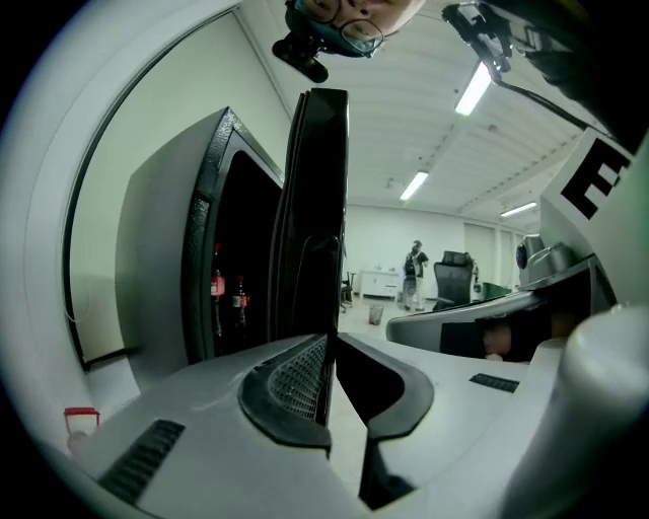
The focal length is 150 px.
* **distance from camera to the spot at pixel (467, 276):** 4.9 feet
* **fridge door pixel:** (315, 204)
* **estimated depth of the spot at pixel (389, 298):** 12.0 feet
